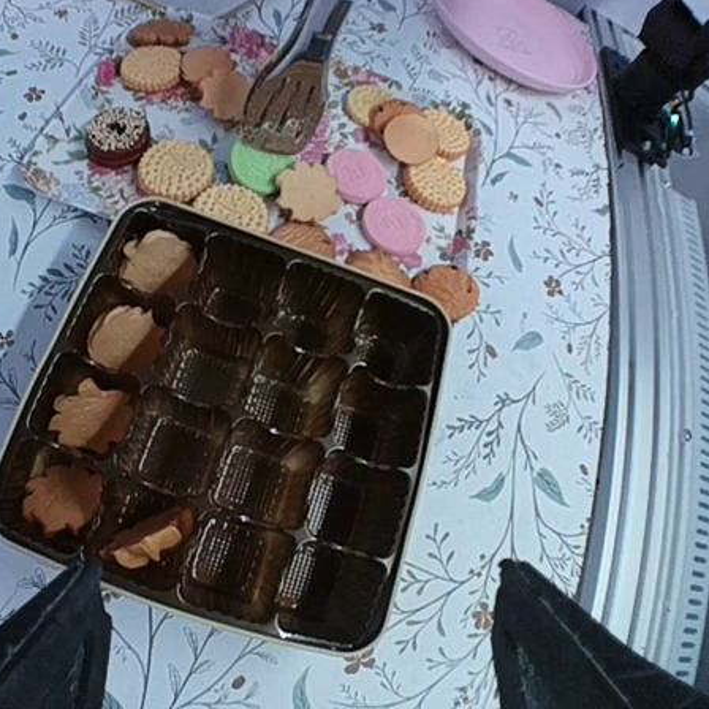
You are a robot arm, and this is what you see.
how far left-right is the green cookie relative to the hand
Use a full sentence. The arm's lateral step to align the jaws with the green cookie is 2.8 cm to the left.
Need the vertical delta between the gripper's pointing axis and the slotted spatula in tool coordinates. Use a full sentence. On the wrist cam picture, the slotted spatula is away from where the fingers aim, vertically, by 7.7 cm up.
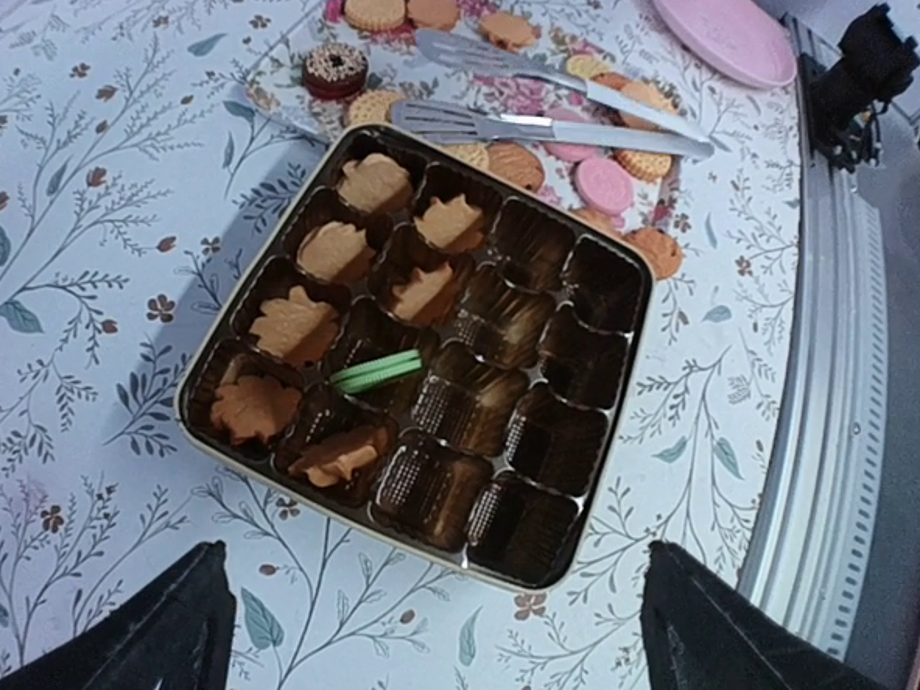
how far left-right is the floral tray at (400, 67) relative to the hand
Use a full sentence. The arm's lateral step to align the jaws with the floral tray is 2.7 cm to the left.
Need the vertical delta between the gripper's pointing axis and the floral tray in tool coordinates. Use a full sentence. On the wrist cam picture, the floral tray is away from where the fingers aim, vertically, by 9.1 cm up.
